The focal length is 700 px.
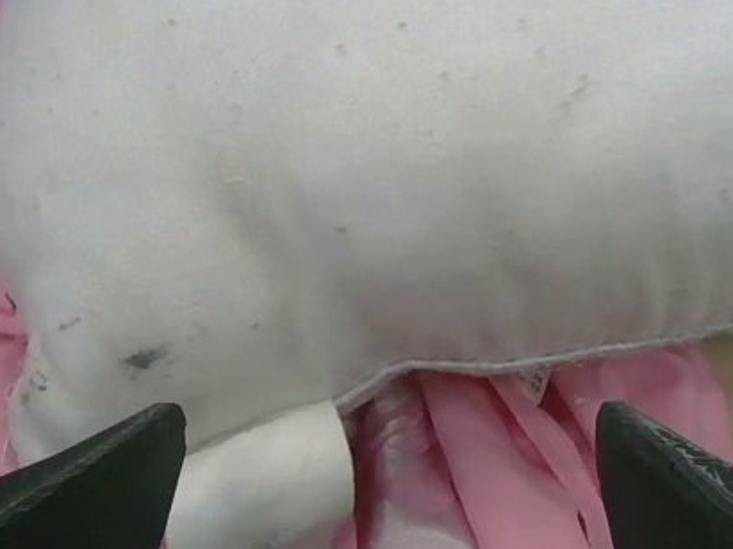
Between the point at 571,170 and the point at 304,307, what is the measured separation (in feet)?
0.233

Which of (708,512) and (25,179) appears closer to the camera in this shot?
(708,512)

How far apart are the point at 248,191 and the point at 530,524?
13.1 cm

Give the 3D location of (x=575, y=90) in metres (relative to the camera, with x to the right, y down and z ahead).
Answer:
(0.045, -0.040, 0.147)

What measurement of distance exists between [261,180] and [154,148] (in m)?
0.026

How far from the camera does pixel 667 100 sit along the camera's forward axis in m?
0.145

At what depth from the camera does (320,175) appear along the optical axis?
15.6 cm

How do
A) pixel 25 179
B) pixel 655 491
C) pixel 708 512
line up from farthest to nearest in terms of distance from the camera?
pixel 25 179 > pixel 655 491 > pixel 708 512

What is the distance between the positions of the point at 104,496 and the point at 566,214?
0.351ft

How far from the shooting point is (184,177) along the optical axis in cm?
16.3

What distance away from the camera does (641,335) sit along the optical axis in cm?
18.0

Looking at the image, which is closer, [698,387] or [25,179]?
[25,179]

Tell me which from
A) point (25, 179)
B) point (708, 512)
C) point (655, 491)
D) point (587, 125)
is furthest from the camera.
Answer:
point (25, 179)

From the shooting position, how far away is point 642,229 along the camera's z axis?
6.02 inches

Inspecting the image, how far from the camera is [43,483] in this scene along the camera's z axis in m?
0.101

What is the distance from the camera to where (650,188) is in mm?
149

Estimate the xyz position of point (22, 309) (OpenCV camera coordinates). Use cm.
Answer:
(-8.7, 0.9, 18.3)

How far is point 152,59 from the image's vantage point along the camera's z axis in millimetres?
165

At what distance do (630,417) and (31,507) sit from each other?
10.1cm

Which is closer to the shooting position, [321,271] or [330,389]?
[321,271]

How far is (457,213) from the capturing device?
15.4 cm

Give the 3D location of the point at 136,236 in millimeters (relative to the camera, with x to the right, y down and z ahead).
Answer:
(-53, -9, 166)
